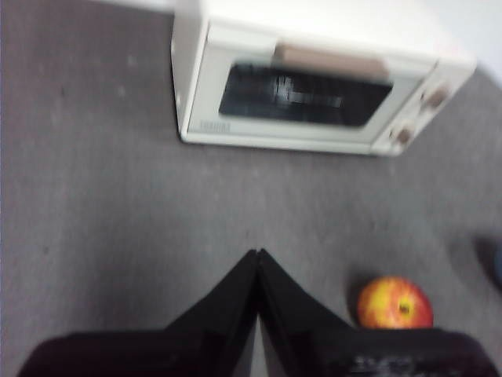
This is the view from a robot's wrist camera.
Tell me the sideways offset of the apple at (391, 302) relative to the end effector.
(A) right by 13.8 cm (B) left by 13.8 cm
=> (A)
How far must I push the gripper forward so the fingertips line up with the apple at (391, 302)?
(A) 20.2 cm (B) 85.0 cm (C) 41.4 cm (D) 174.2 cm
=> (A)
